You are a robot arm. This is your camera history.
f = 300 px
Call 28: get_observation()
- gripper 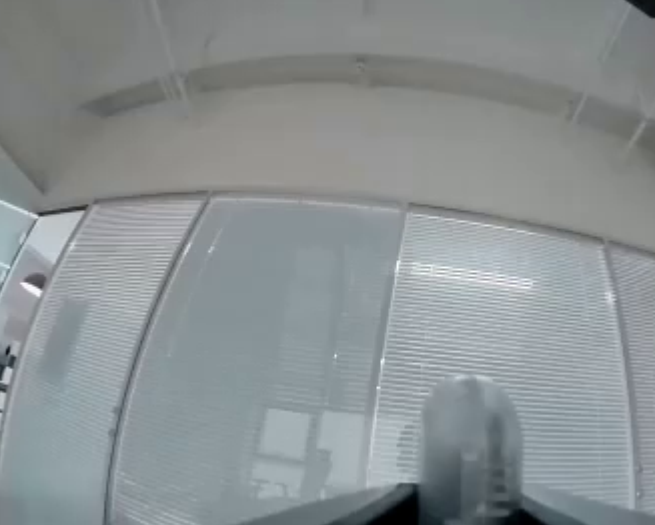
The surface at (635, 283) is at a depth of 0.91 meters.
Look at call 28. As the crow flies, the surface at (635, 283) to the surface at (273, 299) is 1.62 meters.
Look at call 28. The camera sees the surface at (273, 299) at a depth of 1.26 meters.
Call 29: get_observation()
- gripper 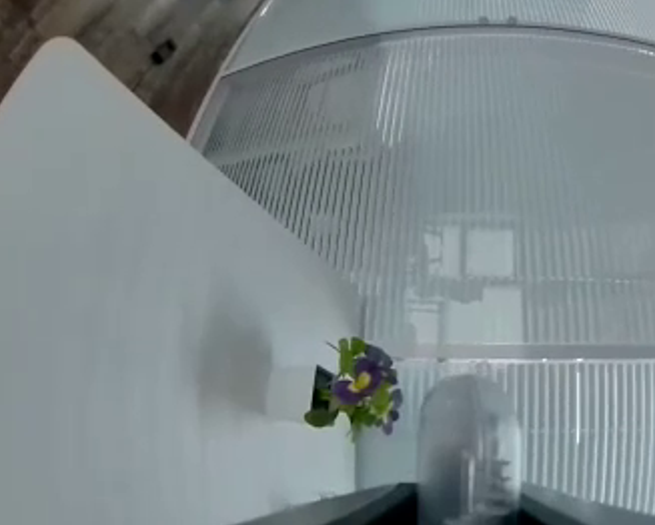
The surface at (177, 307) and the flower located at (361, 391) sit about 0.20 meters from each other.
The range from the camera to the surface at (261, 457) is 0.33 meters.
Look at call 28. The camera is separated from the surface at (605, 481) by 0.55 meters.
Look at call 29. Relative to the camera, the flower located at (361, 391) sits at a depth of 0.31 meters.
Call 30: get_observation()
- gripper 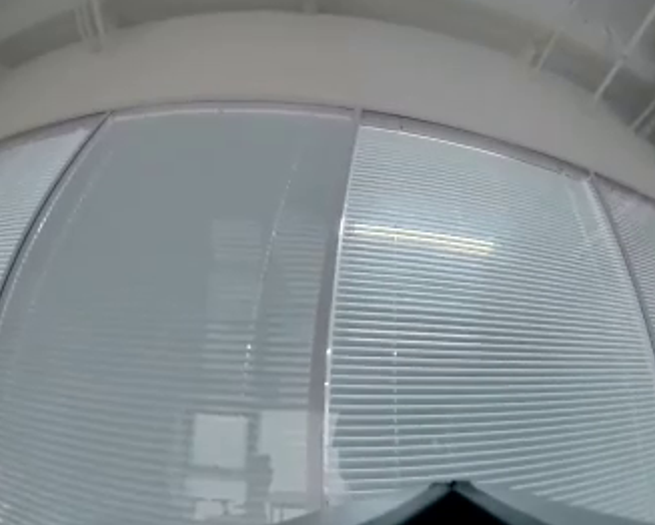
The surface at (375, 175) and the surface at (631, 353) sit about 0.97 meters from each other.
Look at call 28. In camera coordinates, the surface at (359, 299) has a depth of 1.18 meters.
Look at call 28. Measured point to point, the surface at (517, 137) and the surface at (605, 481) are 1.82 meters apart.
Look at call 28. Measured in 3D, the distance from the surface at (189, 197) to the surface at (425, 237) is 1.25 meters.
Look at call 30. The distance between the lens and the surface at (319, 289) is 0.73 meters.
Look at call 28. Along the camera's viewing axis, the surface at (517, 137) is 1.53 meters out.
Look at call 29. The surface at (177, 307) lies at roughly 0.28 meters from the camera.
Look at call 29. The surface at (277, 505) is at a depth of 0.33 meters.
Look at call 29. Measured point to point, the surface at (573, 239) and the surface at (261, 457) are 0.69 meters apart.
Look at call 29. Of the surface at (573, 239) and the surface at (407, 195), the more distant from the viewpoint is the surface at (407, 195).
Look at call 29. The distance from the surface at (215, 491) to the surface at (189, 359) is 0.14 meters.
